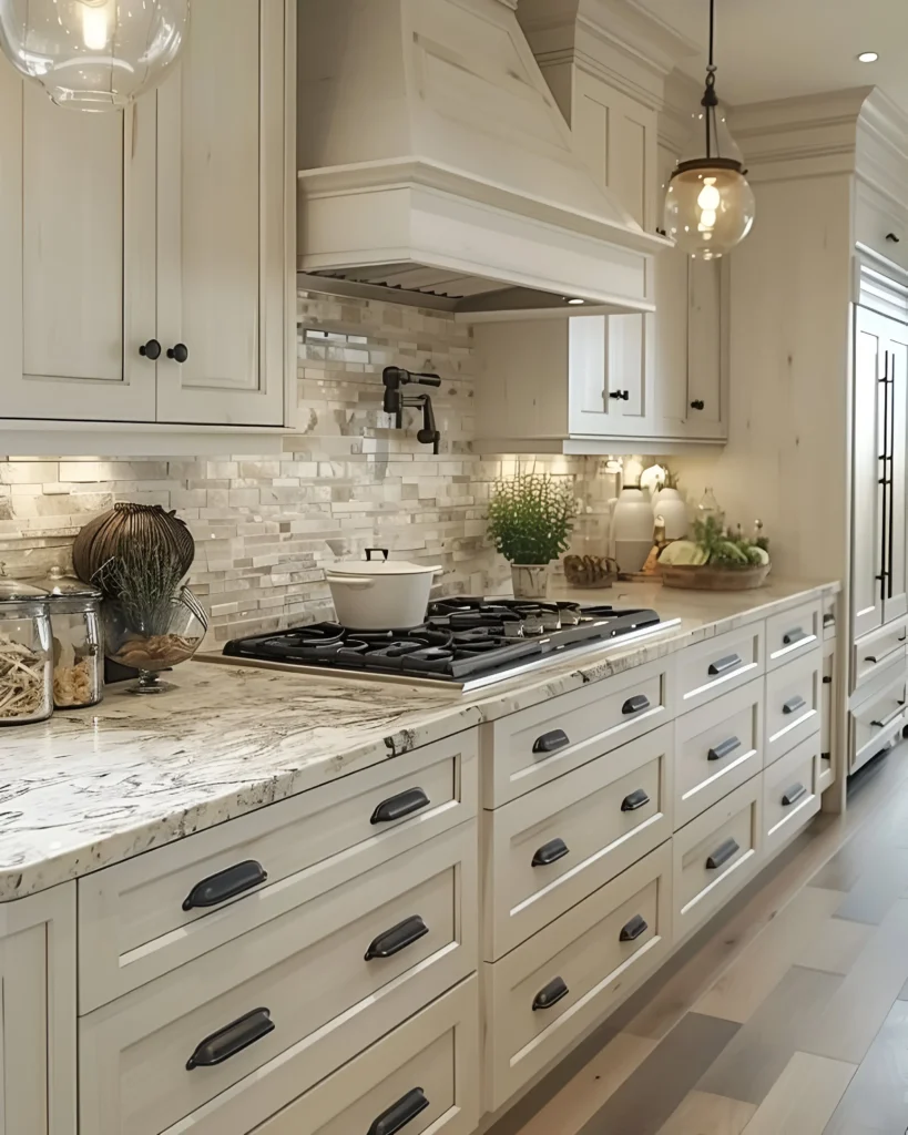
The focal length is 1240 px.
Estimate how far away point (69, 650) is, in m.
2.082
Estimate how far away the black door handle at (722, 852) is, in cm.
341.7
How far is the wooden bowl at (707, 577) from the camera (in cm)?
417.2
